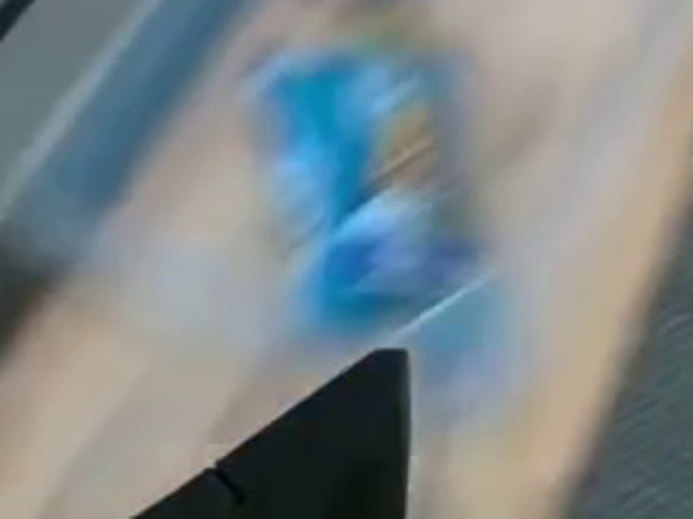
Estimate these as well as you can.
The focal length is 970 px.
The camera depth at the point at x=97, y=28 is 177.9 cm.
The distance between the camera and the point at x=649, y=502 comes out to 25.1 cm.
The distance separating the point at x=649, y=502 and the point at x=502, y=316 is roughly 6.7 cm.
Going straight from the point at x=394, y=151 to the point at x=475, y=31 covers 10.7 cm.
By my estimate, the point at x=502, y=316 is 28.5 cm from the camera.
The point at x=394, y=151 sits 27.4 cm from the camera.
